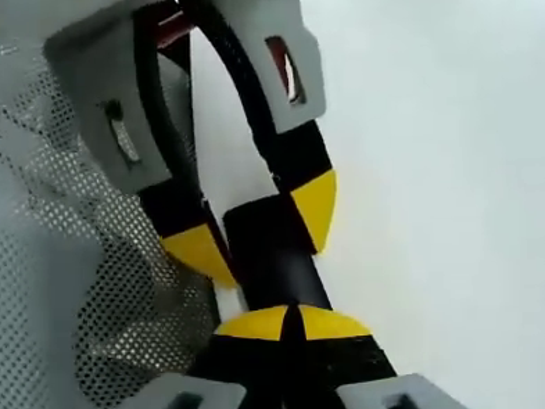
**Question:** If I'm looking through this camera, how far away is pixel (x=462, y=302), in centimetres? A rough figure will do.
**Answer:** 13 centimetres

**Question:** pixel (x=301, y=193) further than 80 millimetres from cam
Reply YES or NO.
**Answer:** YES

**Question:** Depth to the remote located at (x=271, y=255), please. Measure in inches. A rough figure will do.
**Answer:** 6 inches

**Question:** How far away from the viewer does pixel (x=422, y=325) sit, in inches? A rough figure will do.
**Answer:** 5 inches

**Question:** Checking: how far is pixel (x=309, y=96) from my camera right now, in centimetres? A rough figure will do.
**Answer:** 10 centimetres

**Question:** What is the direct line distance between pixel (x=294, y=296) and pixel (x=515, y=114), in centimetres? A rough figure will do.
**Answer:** 21 centimetres

